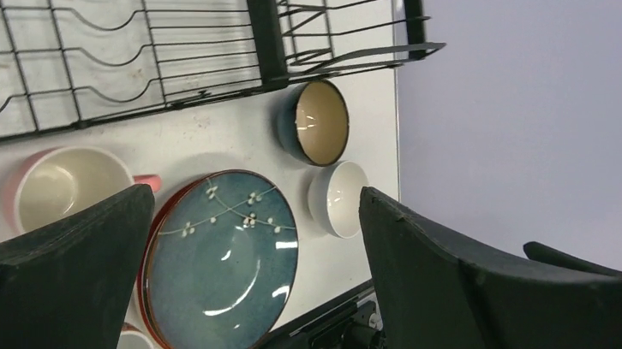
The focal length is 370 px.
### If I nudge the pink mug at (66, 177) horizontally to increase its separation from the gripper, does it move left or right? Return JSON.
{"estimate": "left"}

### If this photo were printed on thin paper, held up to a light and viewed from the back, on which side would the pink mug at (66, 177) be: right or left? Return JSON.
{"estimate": "right"}

